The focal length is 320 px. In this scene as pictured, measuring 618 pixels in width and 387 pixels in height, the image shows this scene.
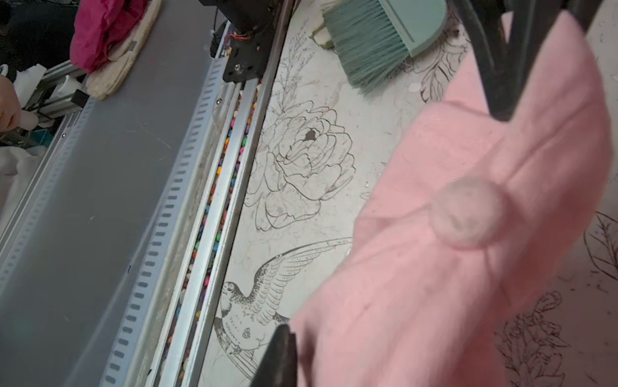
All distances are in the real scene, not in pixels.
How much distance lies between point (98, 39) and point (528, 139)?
0.761m

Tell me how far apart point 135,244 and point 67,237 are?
0.174 meters

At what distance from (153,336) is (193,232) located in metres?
0.103

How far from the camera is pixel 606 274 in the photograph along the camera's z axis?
0.190 m

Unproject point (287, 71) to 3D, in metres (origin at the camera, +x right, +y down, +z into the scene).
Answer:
(-0.028, -0.146, 0.402)

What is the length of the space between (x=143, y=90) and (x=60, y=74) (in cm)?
36.2

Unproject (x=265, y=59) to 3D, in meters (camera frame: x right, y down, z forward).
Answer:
(-0.058, -0.170, 0.424)

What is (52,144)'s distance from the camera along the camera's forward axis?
69.9cm

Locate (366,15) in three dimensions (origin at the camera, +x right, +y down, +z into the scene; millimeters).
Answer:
(61, -179, 331)

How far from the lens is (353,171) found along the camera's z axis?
0.302m

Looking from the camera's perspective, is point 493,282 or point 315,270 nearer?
point 493,282

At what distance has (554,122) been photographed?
0.081m

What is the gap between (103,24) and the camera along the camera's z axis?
0.612 metres

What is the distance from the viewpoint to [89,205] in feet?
1.719

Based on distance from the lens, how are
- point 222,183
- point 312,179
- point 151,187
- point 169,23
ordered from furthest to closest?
point 169,23, point 151,187, point 222,183, point 312,179

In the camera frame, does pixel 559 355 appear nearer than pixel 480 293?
No

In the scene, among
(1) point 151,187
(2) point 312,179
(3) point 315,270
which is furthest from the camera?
(1) point 151,187

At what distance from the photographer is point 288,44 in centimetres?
42.0

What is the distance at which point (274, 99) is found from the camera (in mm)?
395

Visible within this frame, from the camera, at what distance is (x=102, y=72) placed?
667 millimetres

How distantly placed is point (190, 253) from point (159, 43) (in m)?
0.443

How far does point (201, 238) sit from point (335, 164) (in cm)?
17.2

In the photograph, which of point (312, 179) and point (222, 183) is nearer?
point (312, 179)
